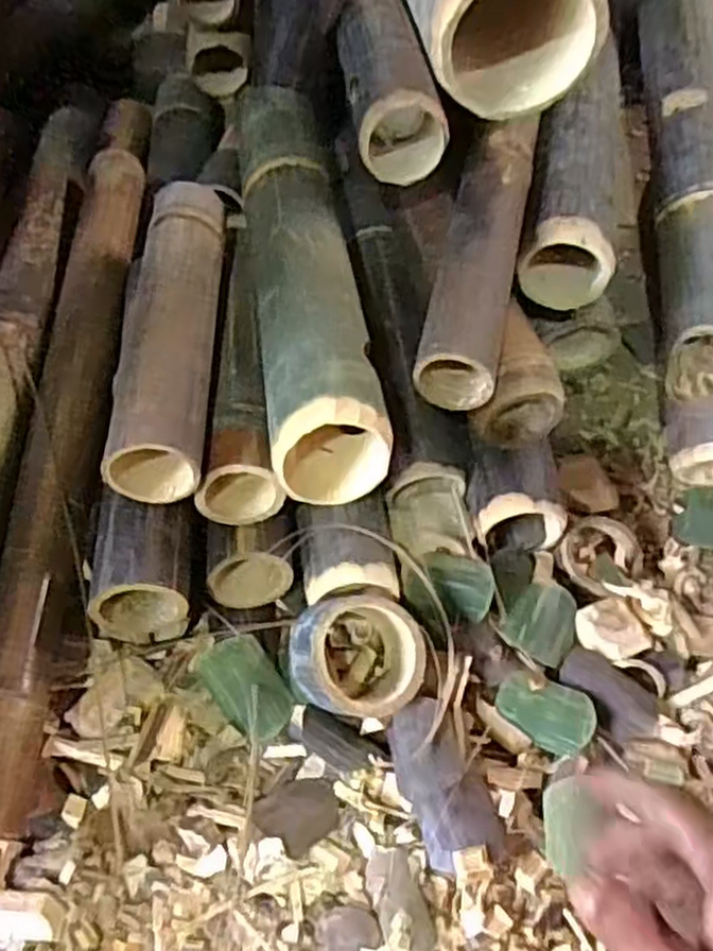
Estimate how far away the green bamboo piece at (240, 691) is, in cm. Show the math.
Opposite edges: (215, 641), (279, 736)
Physical span ≈ 7.3 cm
Apparent span = √((279 − 215)² + (736 − 641)²) = 115 px
Focal length ≈ 800 px
Distance from the camera = focal length × physical span ÷ apparent span = 800 × 7.3 ÷ 115 = 50.8 cm
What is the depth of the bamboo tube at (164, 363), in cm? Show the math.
Opposite edges: (191, 181), (146, 504)
Physical span ≈ 21.8 cm
Apparent span = √((191 − 146)² + (504 − 181)²) = 326 px
Distance from the camera = focal length × physical span ÷ apparent span = 800 × 21.8 ÷ 326 = 53.5 cm
